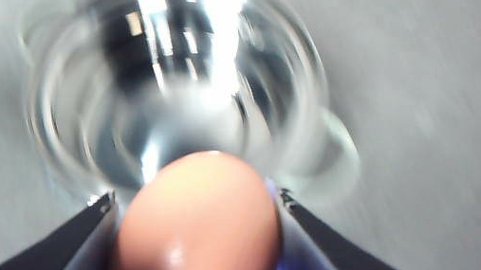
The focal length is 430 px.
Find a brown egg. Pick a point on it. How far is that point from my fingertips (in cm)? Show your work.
Where the fingertips would meet: at (194, 201), depth ≈ 13.4 cm
Brown egg: at (196, 247), depth ≈ 9.8 cm
Forward = object depth - fingertip depth = 9.8 - 13.4 = -3.6 cm
Right of the fingertips ≈ 0.1 cm
Down from the fingertips ≈ 0.4 cm
Distance = √(forward² + right² + down²) = √((-3.6)² + 0.1² + 0.4²) = 3.6 cm
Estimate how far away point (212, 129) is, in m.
0.436
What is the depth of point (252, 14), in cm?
36.2
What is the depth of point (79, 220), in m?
0.106
